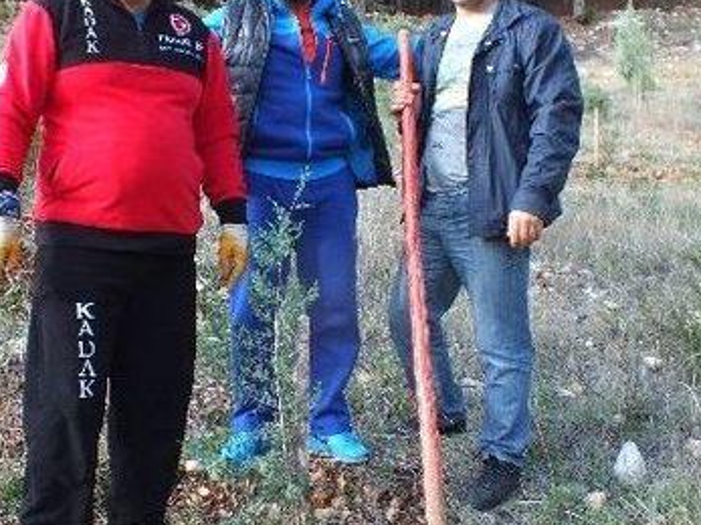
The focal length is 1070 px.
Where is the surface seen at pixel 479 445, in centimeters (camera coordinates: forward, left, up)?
(338, -40, -57)

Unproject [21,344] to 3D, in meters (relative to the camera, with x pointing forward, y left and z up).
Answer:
(3.98, 1.24, -0.31)

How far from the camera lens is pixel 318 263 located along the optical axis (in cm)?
343

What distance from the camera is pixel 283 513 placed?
281 cm

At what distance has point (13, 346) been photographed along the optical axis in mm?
3961

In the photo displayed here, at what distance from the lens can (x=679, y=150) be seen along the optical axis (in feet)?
37.1

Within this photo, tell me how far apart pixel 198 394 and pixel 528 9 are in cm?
181

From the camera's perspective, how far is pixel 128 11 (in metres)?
2.64

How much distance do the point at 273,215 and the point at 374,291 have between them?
6.60 feet

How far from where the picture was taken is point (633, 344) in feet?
16.0

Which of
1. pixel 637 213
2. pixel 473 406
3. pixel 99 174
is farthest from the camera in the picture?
pixel 637 213

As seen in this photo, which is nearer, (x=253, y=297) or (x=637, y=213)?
(x=253, y=297)

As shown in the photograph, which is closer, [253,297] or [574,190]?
[253,297]

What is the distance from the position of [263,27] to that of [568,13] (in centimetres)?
3191

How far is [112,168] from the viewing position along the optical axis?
256 cm

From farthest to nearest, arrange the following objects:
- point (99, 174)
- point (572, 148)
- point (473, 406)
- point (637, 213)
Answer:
point (637, 213), point (473, 406), point (572, 148), point (99, 174)

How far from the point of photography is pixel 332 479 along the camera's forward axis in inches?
134

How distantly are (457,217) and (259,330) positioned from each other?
2.34 feet

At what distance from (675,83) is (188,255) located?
14.7 meters

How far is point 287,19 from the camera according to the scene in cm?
330

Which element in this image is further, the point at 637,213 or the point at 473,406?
the point at 637,213

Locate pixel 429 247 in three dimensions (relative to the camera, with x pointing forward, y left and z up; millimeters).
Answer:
(3420, -250, 49)

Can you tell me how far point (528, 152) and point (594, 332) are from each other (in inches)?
83.7
